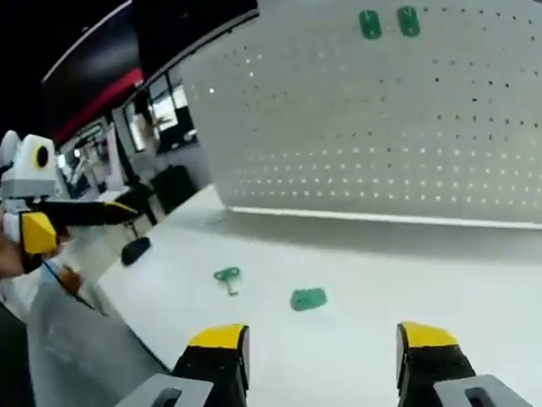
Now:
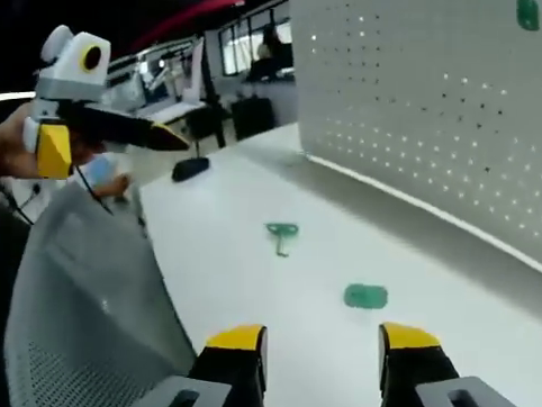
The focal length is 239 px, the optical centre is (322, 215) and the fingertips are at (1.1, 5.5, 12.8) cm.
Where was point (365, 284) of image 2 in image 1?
[305, 289]
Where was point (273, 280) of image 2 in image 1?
[233, 314]
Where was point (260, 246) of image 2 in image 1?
[214, 294]
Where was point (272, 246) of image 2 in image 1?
[224, 290]
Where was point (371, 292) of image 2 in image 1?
[312, 295]
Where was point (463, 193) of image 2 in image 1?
[377, 193]
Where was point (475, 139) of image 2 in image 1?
[370, 146]
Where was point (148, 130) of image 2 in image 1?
[104, 209]
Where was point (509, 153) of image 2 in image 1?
[403, 145]
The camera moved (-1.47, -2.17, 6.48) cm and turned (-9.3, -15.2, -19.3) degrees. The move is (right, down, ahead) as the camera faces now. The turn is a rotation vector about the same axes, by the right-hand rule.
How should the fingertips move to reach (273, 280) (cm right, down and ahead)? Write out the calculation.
Match in image 1: (233, 314)
Lens distortion: too large to triangulate
Depth ≈ 26.0 cm
Right of the camera ≈ -5.5 cm
Down from the camera ≈ 7.4 cm
From the fingertips = (right, down, depth) − fingertips = (-5.5, 7.4, 26.0) − (1.1, 5.5, 12.8) = (-6.6, 1.9, 13.2) cm
Would closing now pinch that exact spot? no
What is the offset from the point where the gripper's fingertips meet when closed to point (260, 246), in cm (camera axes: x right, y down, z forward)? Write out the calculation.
Match in image 1: (214, 294)
Lens distortion: too large to triangulate
Depth ≈ 30.4 cm
Right of the camera ≈ -8.2 cm
Down from the camera ≈ 4.2 cm
From the fingertips = (right, down, depth) − fingertips = (-8.2, 4.2, 30.4) − (1.1, 5.5, 12.8) = (-9.3, -1.3, 17.6) cm
Would closing now pinch that exact spot? no
